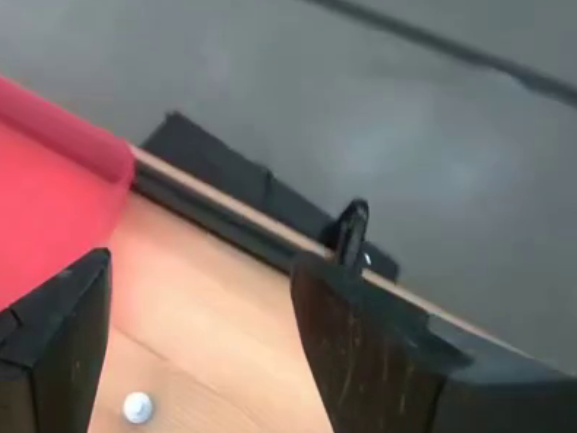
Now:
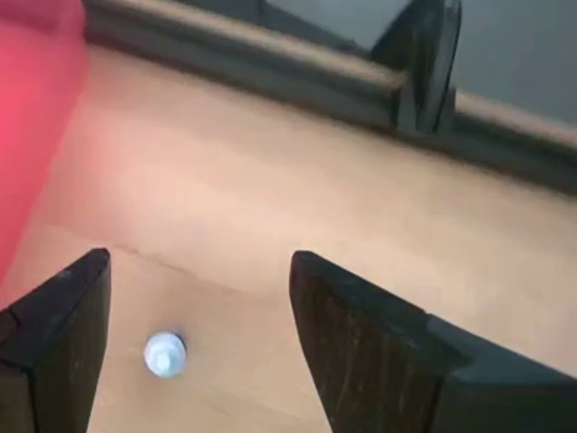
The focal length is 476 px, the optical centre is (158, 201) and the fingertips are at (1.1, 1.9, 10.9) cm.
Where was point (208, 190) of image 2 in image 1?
[192, 305]
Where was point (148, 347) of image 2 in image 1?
[126, 400]
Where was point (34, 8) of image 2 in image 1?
[106, 166]
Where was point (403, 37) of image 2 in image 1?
[337, 229]
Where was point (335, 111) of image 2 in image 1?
[286, 268]
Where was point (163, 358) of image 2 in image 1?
[135, 409]
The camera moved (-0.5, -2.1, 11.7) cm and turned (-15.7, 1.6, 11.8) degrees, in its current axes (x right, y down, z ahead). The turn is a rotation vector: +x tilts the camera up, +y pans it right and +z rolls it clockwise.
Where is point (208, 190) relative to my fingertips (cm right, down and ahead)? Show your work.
Match in image 1: (192, 305)
Lens distortion: small
Corrected for the turn = (192, 305) rotated by (15.7, -1.6, -11.8) degrees = (185, 166)
Shift in y = 166 − 190 = -24 px
Pixels from centre = 166 − 201 = -35 px
Depth = (focal length × move down − pixels from centre × move ahead) ÷ shift = (476 × (-2.1) − (-35) × 11.7) ÷ (-24) = (-999.6 − (-409.5)) ÷ (-24) = -590.1 ÷ (-24) = 24.6 cm
Right of the camera = (x − centre x) × depth ÷ focal length = (208 − 158) × 24.6 ÷ 476 = 2.6 cm
Down from the camera = (y − centre y) × depth ÷ focal length = (190 − 201) × 24.6 ÷ 476 = -0.6 cm
Offset = (right, down, depth) − fingertips = (2.6, -0.6, 24.6) − (1.1, 1.9, 10.9) = (1.5, -2.5, 13.7) cm
Would closing now pinch that exact spot? no
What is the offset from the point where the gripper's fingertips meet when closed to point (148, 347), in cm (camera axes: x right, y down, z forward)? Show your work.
Match in image 1: (126, 400)
Lens distortion: small
Corrected for the turn = (126, 400) rotated by (15.7, -1.6, -11.8) degrees = (141, 264)
Shift in y = 264 − 347 = -83 px
Pixels from centre = 264 − 201 = 63 px
Depth = (focal length × move down − pixels from centre × move ahead) ÷ shift = (476 × (-2.1) − 63 × 11.7) ÷ (-83) = (-999.6 − 737.1) ÷ (-83) = -1736.7 ÷ (-83) = 20.9 cm
Right of the camera = (x − centre x) × depth ÷ focal length = (148 − 158) × 20.9 ÷ 476 = -0.4 cm
Down from the camera = (y − centre y) × depth ÷ focal length = (347 − 201) × 20.9 ÷ 476 = 6.4 cm
Offset = (right, down, depth) − fingertips = (-0.4, 6.4, 20.9) − (1.1, 1.9, 10.9) = (-1.5, 4.5, 10.0) cm
Would closing now pinch that exact spot? no
